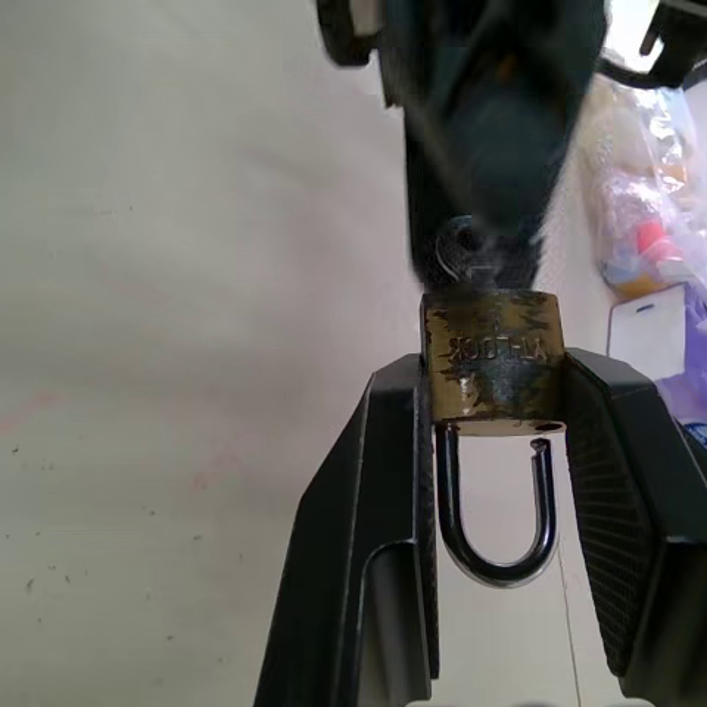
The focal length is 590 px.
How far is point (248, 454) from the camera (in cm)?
17.2
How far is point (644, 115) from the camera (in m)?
0.489
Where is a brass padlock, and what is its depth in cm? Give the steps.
Location: (494, 346)
Endpoints: (426, 361), (560, 361)
Size in pixels = 560 - 426 = 134 px
Actual size ≈ 2.2 cm
Depth = focal length · actual size / size in pixels = 590 · 2.2 / 134 = 9.7 cm
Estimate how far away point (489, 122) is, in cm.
8.3
